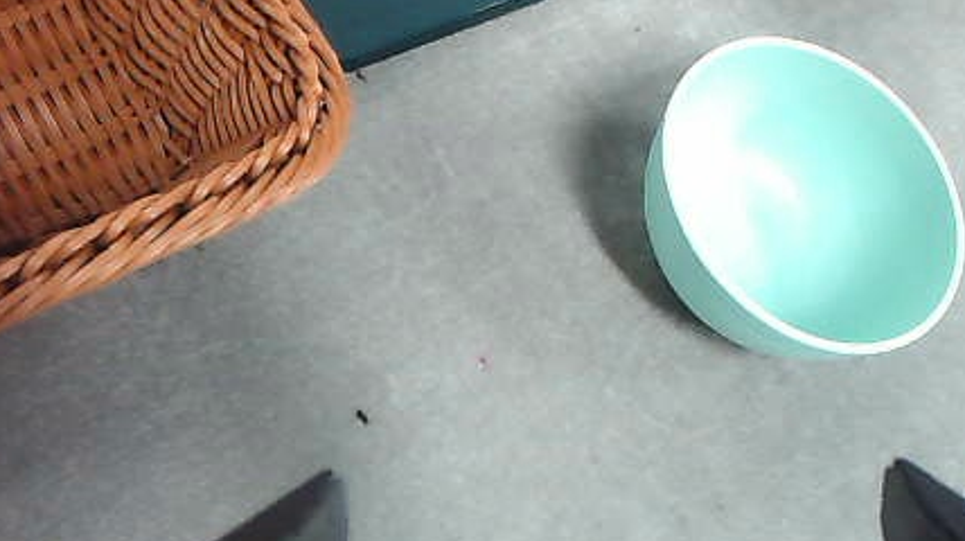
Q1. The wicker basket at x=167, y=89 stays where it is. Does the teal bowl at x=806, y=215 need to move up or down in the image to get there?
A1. up

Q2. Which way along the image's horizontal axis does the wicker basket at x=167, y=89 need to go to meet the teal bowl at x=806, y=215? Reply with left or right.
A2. right

